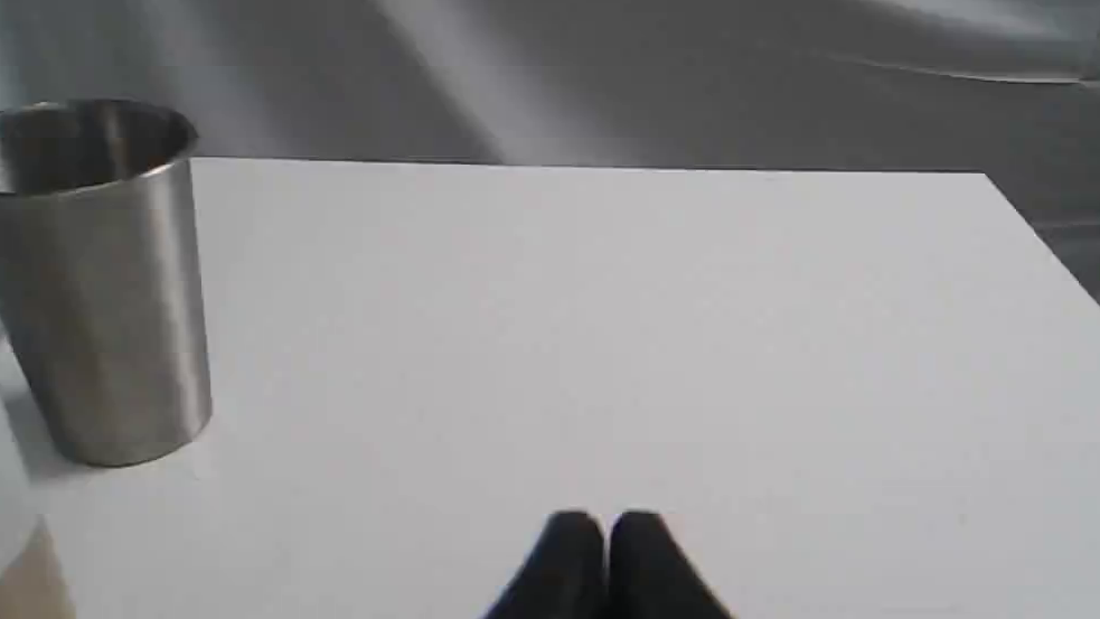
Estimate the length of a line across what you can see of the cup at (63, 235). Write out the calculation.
True size ≈ 13.8 cm
Opposite edges: (56, 102), (76, 462)
Size in pixels = sqrt((76 - 56)^2 + (462 - 102)^2) = 361 px
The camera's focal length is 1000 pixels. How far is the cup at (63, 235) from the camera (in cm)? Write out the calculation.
Distance = focal length * true size / size in pixels = 1000 * 13.8 / 361 = 38.2 cm
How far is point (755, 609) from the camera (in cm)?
36.4
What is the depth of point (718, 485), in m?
0.42
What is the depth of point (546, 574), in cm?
9.8
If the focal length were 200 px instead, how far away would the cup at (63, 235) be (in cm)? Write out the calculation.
Distance = focal length * true size / size in pixels = 200 * 13.8 / 361 = 7.6 cm
